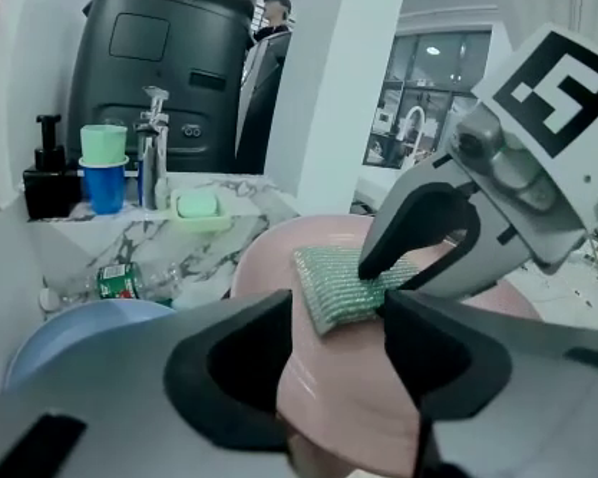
<question>Is the camera more than 70 cm away from the spot at pixel column 320, row 161?</question>
<answer>No.</answer>
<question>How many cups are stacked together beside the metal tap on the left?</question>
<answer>Two cups</answer>
<question>Of the point located at column 159, row 65 and the spot at pixel column 448, row 121, which lies nearer to the camera?</question>
<answer>point located at column 159, row 65</answer>
<question>Identify whichever of the spot at pixel column 415, row 40 and the spot at pixel column 177, row 241 lies farther from the camera.</question>
<answer>spot at pixel column 415, row 40</answer>
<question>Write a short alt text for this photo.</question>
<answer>Robot grippers scrubbing a pink plate</answer>
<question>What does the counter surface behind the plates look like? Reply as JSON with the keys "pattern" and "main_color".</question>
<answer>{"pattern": "marble-like veins", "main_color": "white"}</answer>
